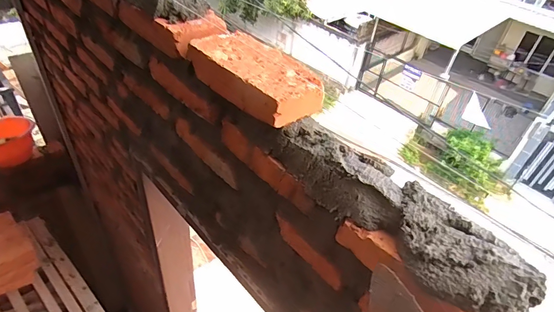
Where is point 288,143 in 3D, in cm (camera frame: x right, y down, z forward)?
(1.4, -1.6, 47.1)

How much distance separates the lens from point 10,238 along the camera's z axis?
1.61m

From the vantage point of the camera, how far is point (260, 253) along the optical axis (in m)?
0.66

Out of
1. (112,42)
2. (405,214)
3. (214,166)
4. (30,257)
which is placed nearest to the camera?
(405,214)

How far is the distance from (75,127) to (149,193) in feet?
2.47

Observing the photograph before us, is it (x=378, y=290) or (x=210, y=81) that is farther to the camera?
(x=210, y=81)

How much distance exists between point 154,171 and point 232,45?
19.11 inches

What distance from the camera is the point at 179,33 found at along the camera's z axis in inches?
22.21

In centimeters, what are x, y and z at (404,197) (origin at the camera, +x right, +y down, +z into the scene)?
(14.6, 4.7, 41.3)

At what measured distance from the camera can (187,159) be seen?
0.75 m

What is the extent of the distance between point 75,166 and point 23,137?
0.946 ft

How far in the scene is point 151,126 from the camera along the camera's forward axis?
2.651 feet

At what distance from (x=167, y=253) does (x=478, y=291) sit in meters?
1.18

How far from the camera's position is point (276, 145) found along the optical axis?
482 mm

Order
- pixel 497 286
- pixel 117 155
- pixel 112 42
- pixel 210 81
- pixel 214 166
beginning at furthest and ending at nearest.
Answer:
pixel 117 155 > pixel 112 42 > pixel 214 166 > pixel 210 81 > pixel 497 286

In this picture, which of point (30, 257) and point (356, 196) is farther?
point (30, 257)

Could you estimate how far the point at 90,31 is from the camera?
0.86m

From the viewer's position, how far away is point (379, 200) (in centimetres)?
41.1

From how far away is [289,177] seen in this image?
0.48 meters

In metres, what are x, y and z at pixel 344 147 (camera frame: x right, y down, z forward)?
(0.084, -0.011, 0.451)

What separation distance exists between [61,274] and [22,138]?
0.72m

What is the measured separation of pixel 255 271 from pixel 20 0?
1.32 m

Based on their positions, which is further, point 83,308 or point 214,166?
point 83,308
